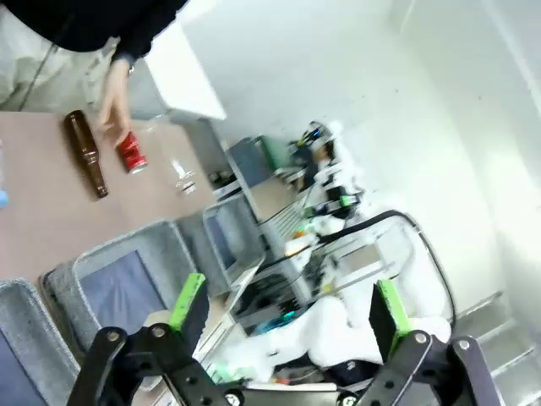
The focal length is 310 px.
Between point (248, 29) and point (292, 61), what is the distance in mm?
1050

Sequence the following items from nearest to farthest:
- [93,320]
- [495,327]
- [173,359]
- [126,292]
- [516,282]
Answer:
[173,359]
[93,320]
[126,292]
[516,282]
[495,327]

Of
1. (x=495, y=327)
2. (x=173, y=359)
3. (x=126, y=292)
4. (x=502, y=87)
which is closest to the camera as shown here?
(x=173, y=359)

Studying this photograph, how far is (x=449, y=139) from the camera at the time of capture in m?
3.076

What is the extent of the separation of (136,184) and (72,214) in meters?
0.229

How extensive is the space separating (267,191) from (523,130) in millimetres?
1966

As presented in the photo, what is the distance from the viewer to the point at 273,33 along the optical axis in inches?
104.70

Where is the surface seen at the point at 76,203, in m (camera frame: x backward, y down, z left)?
(-0.502, -0.008, 0.368)

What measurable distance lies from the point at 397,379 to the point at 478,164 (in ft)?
11.254

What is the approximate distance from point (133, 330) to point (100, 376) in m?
0.492

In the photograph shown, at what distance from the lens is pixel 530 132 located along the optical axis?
1522mm

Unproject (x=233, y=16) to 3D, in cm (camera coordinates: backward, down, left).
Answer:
(-217.7, -157.2, 30.2)

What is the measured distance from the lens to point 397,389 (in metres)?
0.074

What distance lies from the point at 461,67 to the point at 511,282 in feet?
7.877

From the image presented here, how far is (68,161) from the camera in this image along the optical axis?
517mm

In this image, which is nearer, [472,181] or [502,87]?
[502,87]

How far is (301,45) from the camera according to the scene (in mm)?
3068

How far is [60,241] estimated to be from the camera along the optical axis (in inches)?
17.16

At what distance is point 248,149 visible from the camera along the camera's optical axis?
1871 mm

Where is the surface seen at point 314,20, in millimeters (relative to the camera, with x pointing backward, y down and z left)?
(-2656, -1868, -445)

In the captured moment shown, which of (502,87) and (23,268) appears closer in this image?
(23,268)

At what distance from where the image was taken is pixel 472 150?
105.66 inches

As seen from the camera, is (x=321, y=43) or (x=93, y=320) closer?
(x=93, y=320)
